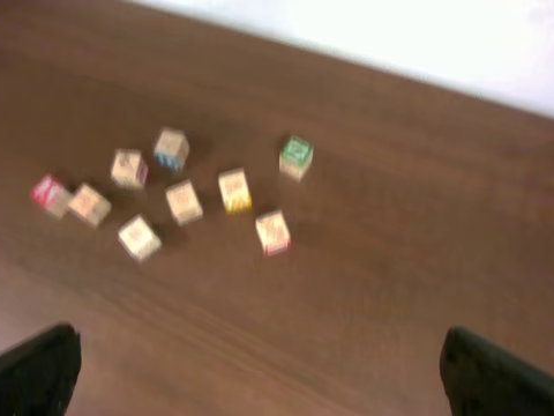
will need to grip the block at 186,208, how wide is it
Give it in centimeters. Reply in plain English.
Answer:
I'd put it at 3.2 centimeters.
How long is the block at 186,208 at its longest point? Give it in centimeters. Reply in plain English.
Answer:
That's around 4.5 centimeters.
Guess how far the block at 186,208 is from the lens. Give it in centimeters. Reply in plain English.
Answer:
The depth is 41.4 centimeters.
